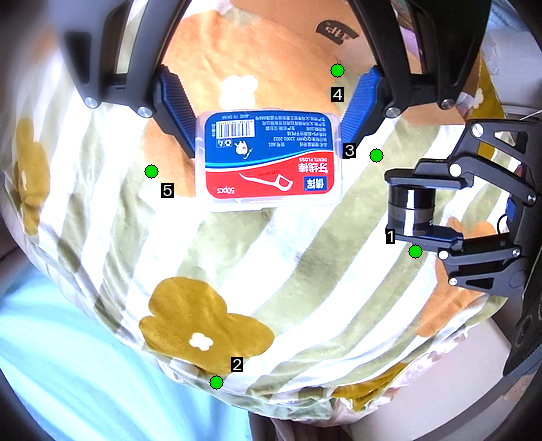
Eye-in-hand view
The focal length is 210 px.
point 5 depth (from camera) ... 241mm
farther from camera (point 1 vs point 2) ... point 2
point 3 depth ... 245mm
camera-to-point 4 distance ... 202mm
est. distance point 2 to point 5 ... 504mm
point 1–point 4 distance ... 294mm
